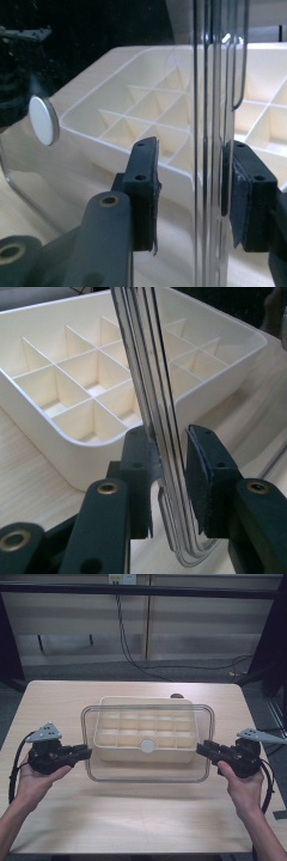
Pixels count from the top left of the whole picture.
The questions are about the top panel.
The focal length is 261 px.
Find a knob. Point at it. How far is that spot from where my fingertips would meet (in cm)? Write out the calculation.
Where the fingertips would meet: at (186, 158), depth ≈ 11.2 cm
Knob: at (43, 121), depth ≈ 21.2 cm
Ahead = object depth - fingertip depth = 21.2 - 11.2 = 10.0 cm
Right of the fingertips ≈ -10.9 cm
Down from the fingertips ≈ -2.4 cm
Total distance = √(ahead² + right² + down²) = √(10.0² + (-10.9)² + (-2.4)²) = 15.0 cm
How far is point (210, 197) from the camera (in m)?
0.085
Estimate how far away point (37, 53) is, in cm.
20.1
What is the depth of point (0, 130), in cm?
27.7
